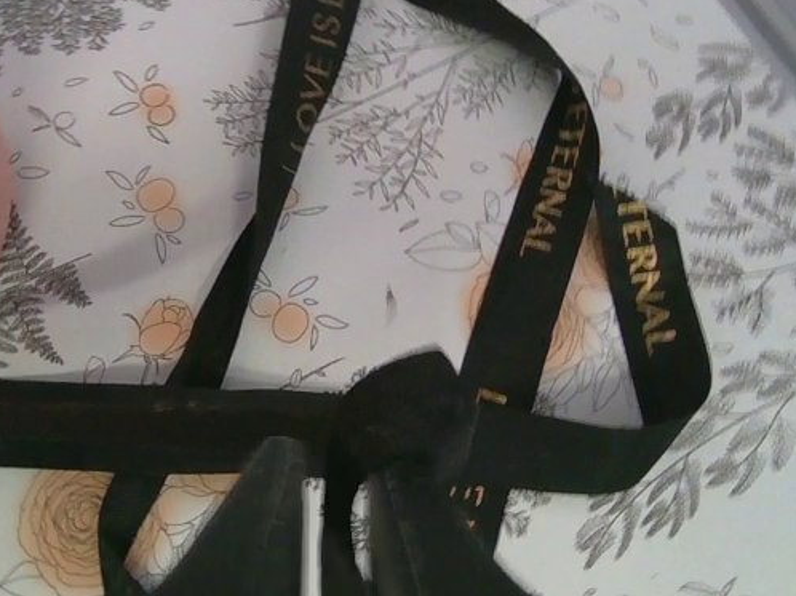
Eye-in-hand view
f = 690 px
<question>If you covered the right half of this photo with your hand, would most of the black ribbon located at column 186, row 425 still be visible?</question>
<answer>yes</answer>
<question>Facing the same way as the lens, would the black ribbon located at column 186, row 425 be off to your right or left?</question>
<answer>left</answer>
